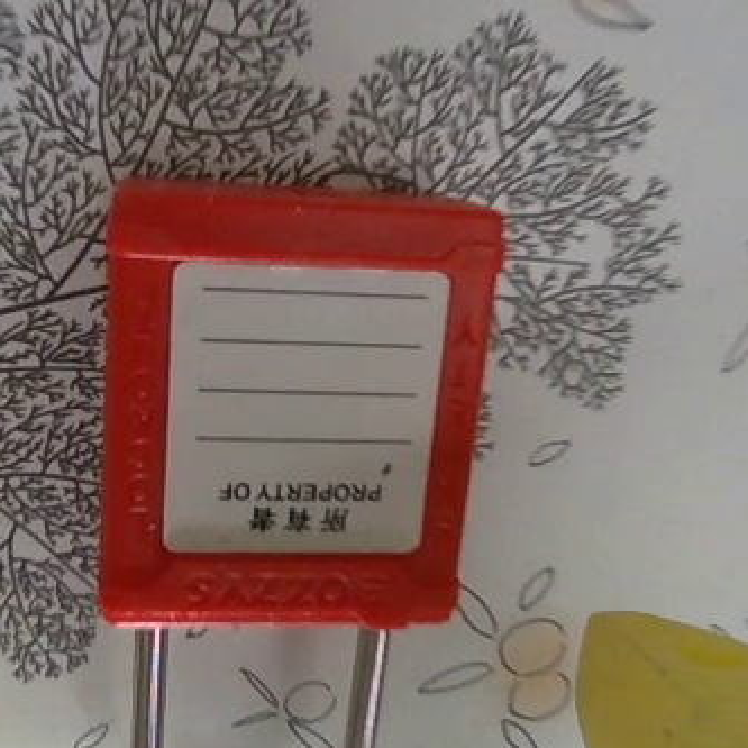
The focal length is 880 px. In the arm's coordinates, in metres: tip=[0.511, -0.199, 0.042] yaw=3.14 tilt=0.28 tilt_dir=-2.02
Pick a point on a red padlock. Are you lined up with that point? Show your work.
Red padlock: at (302, 403)
Going straight down, the gripper lands at: (253, 578)
Error right in the image ≈ 0.003 m
Error up in the image ≈ 0.029 m
Image right, in the arm's axes = (cos(yaw), sin(yaw)) = (cos(3.14), sin(3.14)) = (-1.000, 0.002)
Image up, in the arm's axes = (-sin(yaw), cos(yaw)) = (-0.002, -1.000)
Move = error right · image right + error up · image up = 0.003 · (-1.000, 0.002) + 0.029 · (-0.002, -1.000) = (-0.003, -0.029) m
New position = tip + move = (0.511, -0.199) + (-0.003, -0.029) = (0.508, -0.228) m
Length of the move = √((-0.003)² + (-0.029)²) = 0.029 m
Lined up (within 0.02 m)? 0.029 ≥ 0.02, so no
